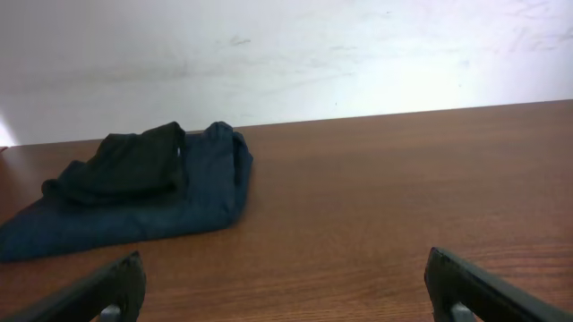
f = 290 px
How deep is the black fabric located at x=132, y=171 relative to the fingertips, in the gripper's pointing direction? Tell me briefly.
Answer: Estimated 10.2 in.
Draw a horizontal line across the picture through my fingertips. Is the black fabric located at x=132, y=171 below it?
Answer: No.
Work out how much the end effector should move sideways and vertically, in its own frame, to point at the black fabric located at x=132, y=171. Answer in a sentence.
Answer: Shift 7.9 in left and 4.1 in down.
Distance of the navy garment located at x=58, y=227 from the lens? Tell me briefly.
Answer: Looks like 12.6 in.
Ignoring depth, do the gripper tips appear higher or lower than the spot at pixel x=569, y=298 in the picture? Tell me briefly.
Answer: The gripper tips are higher in the picture.
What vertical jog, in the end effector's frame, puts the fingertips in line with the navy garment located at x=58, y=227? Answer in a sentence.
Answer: The gripper should go 5.3 in down.
